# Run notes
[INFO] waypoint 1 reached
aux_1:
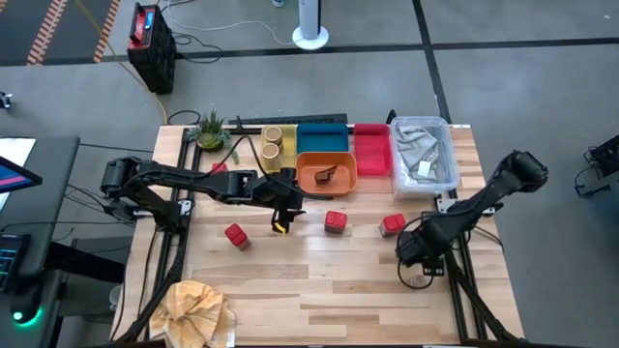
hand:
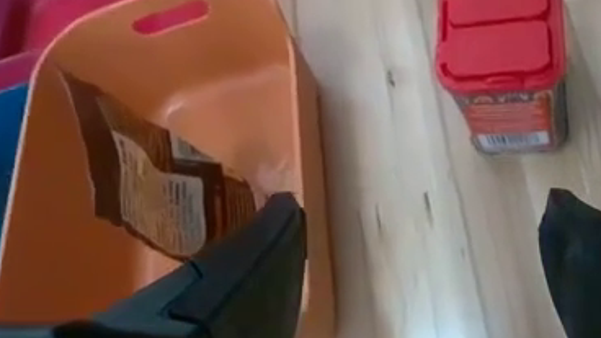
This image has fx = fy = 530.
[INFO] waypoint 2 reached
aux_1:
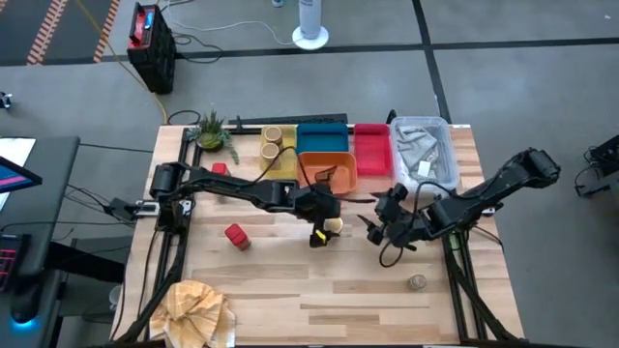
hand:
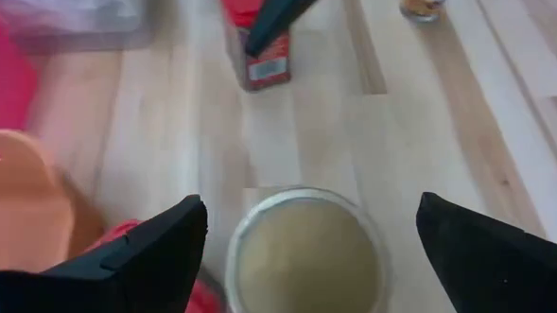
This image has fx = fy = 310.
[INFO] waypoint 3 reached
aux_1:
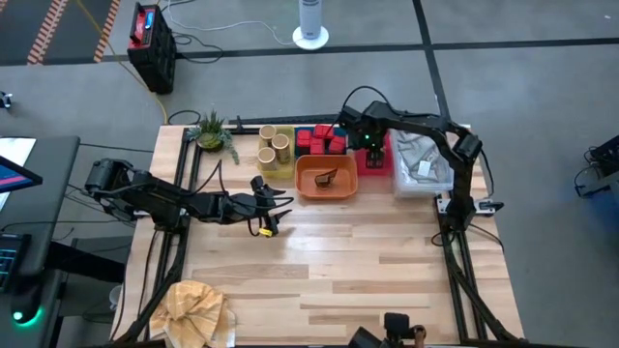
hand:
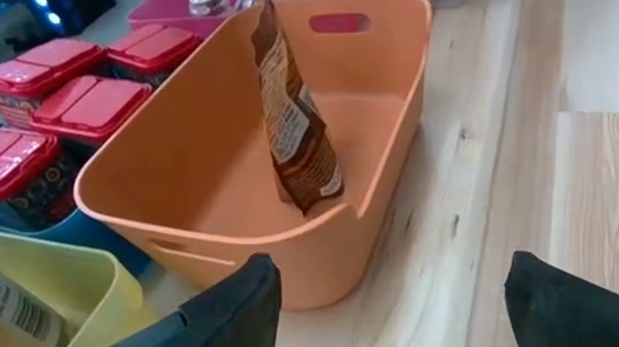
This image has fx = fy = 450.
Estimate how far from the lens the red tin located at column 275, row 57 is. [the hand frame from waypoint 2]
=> 245 mm
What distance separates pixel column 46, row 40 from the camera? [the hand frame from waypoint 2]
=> 277 mm
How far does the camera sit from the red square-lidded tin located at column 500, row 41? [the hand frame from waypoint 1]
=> 193 mm
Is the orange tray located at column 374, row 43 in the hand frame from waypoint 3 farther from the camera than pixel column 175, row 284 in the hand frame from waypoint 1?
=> yes
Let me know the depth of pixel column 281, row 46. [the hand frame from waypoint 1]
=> 307 mm
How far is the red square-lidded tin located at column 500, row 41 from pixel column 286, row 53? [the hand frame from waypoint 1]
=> 147 mm
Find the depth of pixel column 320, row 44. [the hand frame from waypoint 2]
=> 295 mm
